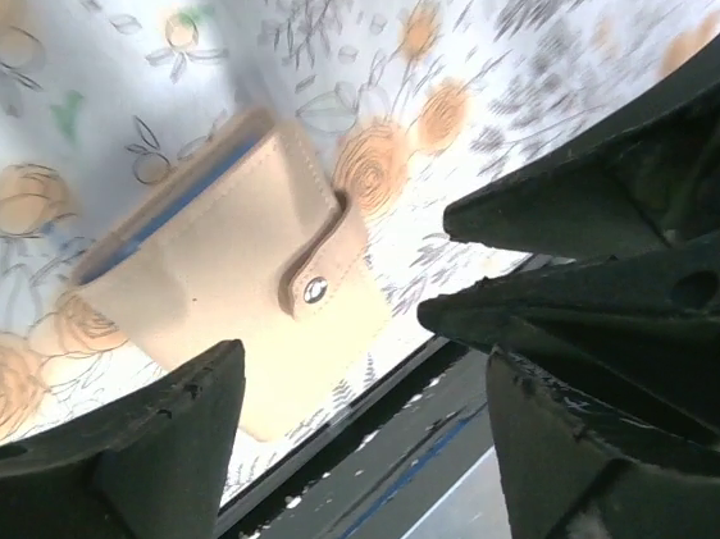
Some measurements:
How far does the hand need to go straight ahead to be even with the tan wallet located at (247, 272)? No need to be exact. 32 mm
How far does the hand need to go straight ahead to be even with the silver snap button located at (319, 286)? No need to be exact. 40 mm
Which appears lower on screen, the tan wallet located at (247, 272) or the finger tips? the finger tips
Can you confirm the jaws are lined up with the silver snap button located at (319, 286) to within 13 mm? no
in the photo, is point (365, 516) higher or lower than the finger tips lower
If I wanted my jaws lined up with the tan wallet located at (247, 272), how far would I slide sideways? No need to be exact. left by 36 mm
